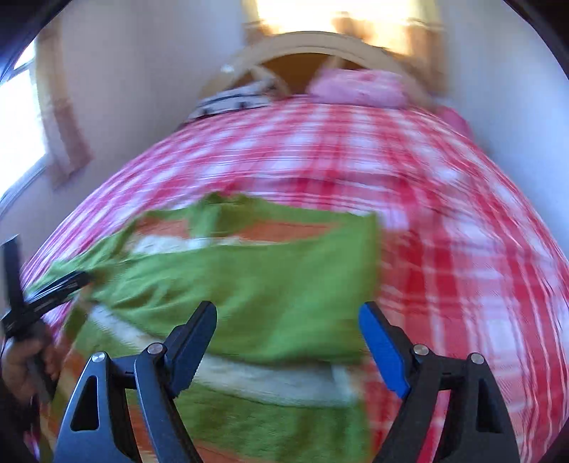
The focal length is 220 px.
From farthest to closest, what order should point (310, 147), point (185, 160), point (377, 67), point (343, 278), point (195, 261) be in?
point (377, 67) → point (185, 160) → point (310, 147) → point (195, 261) → point (343, 278)

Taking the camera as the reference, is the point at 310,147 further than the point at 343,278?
Yes

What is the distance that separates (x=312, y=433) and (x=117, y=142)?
7.499 ft

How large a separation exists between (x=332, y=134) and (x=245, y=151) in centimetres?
25.2

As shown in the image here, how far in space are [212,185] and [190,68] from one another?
206.5cm

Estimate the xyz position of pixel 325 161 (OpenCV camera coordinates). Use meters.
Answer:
(0.078, -0.172, 0.419)

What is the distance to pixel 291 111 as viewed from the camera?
3.010ft

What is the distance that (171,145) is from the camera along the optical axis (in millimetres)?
832

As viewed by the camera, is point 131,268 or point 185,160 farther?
point 185,160

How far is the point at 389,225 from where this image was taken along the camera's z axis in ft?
0.86

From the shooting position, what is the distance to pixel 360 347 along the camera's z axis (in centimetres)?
13.9

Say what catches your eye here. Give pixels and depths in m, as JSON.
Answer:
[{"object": "folded green sleeve", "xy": [249, 285], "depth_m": 0.206}]

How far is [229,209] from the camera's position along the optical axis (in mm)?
301

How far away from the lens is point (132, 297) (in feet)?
0.67

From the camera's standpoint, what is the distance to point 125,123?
140.9 cm

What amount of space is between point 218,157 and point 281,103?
3.071 ft

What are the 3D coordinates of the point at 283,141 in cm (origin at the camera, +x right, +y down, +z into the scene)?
(-1.2, -28.6, 55.5)

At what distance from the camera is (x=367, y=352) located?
13.9 centimetres
